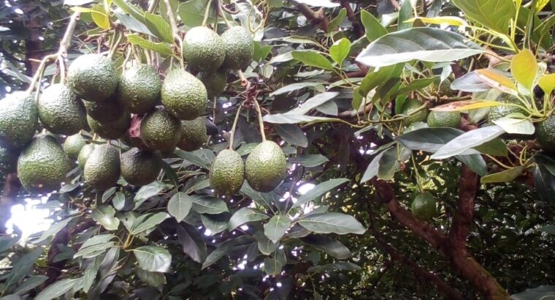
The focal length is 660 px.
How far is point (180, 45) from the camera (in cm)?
101.1
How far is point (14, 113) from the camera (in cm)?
96.6
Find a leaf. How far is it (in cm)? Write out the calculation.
Pixel: (418, 47)
Edges: (361, 52), (477, 46)
Apparent span = sqrt((477 - 361)^2 + (52 - 46)^2) = 116 px
Actual span: about 15.8 cm
Depth = focal length * actual span / apparent span = 660 * 15.8 / 116 = 89.9 cm
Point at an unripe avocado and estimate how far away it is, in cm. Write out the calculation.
Pixel: (42, 165)
Edges: (36, 192), (49, 135)
Apparent span = sqrt((49 - 36)^2 + (192 - 135)^2) = 58 px
Actual span: about 9.0 cm
Depth = focal length * actual span / apparent span = 660 * 9.0 / 58 = 102.4 cm
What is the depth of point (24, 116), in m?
0.980
